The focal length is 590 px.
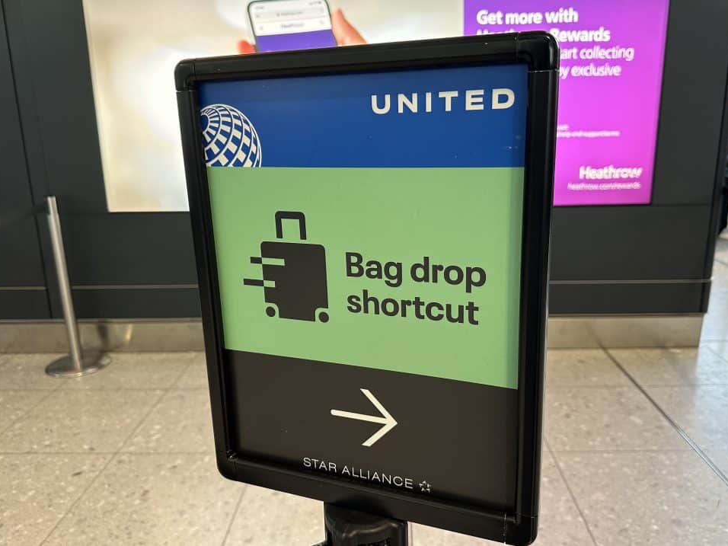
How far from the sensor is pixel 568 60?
3.18 m

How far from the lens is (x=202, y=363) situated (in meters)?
3.54

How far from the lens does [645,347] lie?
141 inches

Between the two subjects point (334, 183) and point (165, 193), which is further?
point (165, 193)

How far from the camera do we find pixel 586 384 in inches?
123

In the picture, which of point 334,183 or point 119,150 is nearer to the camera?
point 334,183

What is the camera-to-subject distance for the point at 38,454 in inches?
103

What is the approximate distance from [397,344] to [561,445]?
2074mm

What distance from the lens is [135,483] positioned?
238 centimetres

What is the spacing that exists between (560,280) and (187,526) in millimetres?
2493

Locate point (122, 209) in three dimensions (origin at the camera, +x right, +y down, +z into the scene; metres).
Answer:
(-1.45, -0.38, 3.57)

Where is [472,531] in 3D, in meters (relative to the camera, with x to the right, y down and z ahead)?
(0.14, 0.34, 0.77)

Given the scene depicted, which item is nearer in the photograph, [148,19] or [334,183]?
[334,183]

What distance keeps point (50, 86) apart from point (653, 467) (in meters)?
3.67

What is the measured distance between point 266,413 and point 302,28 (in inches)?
112

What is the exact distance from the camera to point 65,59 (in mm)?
3371

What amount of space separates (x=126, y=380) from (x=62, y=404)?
35cm

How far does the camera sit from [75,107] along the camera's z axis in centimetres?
343

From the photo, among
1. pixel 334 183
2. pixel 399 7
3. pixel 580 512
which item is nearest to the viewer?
pixel 334 183

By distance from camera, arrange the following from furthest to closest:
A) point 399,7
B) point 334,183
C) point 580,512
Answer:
point 399,7, point 580,512, point 334,183

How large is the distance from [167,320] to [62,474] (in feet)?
4.45

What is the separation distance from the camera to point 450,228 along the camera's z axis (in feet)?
2.30

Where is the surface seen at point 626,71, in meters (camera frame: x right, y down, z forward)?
(1.45, -1.11, 3.21)
